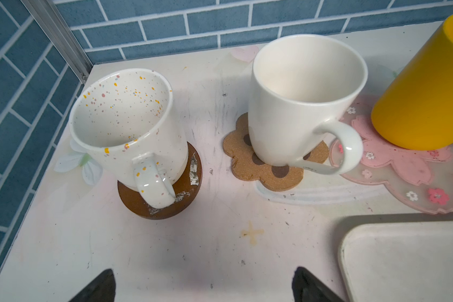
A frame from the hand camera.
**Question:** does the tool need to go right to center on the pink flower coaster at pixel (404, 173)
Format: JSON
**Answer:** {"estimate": true}

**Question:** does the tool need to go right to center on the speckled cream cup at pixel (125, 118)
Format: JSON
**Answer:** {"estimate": false}

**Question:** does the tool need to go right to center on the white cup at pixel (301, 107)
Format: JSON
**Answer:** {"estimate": true}

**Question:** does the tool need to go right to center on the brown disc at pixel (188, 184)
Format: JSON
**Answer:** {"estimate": false}

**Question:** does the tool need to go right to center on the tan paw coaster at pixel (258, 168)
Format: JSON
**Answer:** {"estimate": true}

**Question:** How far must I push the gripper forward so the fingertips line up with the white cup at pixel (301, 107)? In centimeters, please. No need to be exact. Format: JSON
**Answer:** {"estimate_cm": 7}

